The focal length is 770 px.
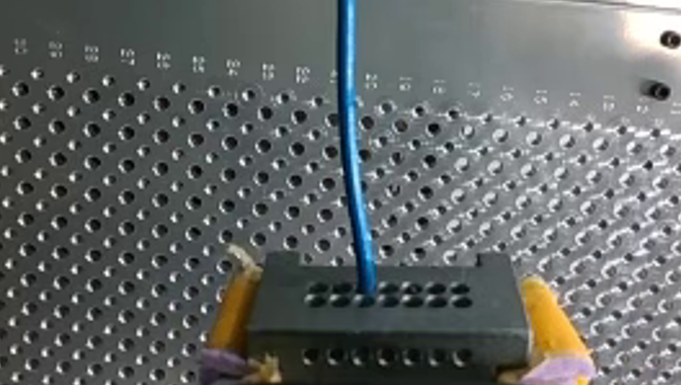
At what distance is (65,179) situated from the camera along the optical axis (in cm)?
47.5

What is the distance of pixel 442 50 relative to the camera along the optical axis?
0.441 m

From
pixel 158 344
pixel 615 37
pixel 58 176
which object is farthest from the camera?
pixel 158 344

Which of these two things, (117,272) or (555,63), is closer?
(555,63)

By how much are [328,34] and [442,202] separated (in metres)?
0.122

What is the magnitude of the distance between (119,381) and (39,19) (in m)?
0.233

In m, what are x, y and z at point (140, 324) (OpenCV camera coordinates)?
(-0.127, 0.084, 0.504)

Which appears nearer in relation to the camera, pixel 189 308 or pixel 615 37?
pixel 615 37

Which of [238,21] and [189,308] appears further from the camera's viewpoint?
[189,308]

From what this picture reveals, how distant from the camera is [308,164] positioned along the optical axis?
46.7 cm

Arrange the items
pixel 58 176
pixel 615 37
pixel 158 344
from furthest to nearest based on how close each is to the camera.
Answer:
1. pixel 158 344
2. pixel 58 176
3. pixel 615 37

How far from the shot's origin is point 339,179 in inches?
18.45

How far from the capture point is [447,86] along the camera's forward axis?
448mm

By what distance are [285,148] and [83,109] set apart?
11.8 centimetres

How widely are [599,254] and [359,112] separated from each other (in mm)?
175

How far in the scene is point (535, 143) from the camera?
0.458 m

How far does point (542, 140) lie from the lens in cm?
45.5

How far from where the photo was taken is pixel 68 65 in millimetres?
453

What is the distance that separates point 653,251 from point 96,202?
343 mm

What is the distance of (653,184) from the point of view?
46.2cm

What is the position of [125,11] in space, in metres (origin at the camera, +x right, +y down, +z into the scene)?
(-0.120, -0.101, 0.442)

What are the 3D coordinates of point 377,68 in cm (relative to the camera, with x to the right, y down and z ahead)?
(2.2, -7.1, 44.6)

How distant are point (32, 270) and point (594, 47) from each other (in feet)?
1.197
